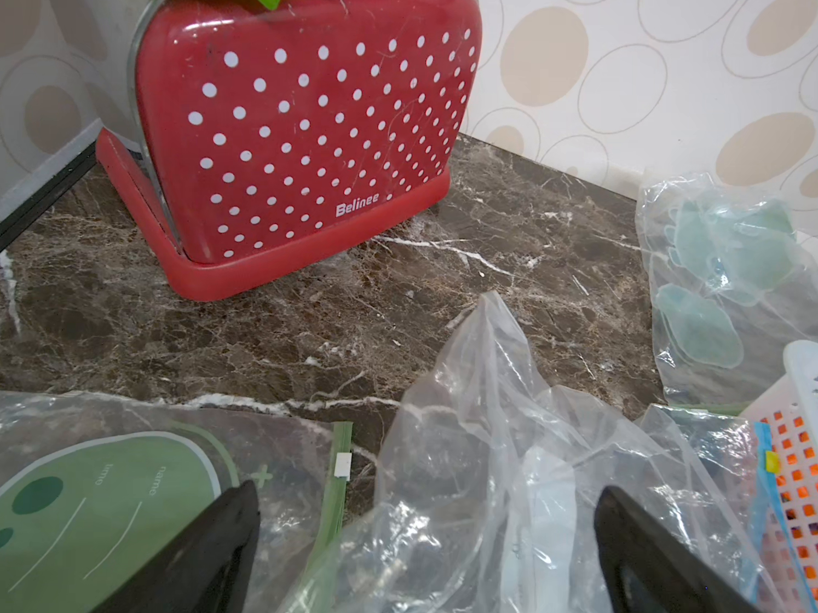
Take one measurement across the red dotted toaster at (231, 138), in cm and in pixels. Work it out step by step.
Physical span ~ 29.6 cm
Edge pixels: (97, 154), (463, 113)
Span in the image = sqrt((463 - 97)**2 + (154 - 113)**2) = 368 px
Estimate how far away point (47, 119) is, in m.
0.338
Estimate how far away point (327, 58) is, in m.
0.198
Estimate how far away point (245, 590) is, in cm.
9.1
